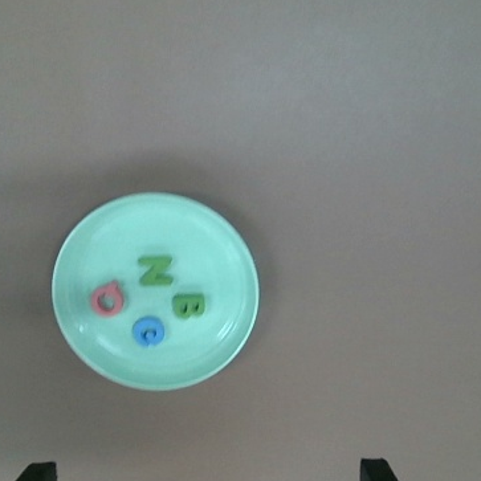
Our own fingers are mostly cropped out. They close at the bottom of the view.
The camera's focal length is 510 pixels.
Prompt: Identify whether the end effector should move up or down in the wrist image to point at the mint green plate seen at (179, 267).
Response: Up, in the image.

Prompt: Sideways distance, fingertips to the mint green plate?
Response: Approximately 0.049 m to the left.

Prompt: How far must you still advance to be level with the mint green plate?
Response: Roughly 0.352 m ahead of the tips.

